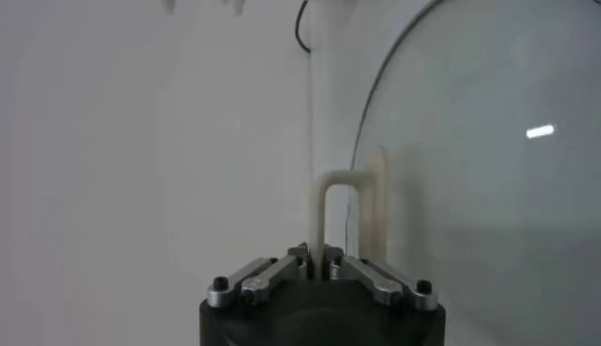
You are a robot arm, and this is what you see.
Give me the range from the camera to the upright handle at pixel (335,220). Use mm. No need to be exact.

431

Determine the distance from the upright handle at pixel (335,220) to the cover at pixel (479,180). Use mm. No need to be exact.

281

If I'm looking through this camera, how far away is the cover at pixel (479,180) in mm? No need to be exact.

161

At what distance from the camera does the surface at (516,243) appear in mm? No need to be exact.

139

